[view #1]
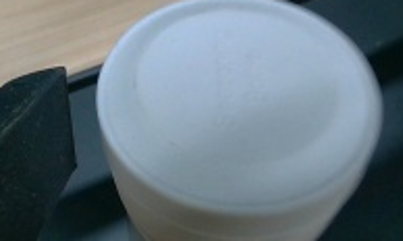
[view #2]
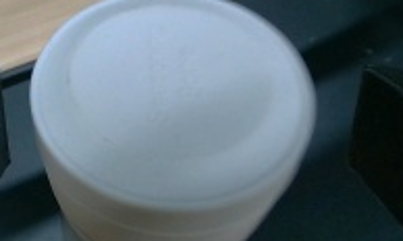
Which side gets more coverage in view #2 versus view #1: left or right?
right
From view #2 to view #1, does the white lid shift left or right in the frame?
right
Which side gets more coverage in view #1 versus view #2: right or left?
left
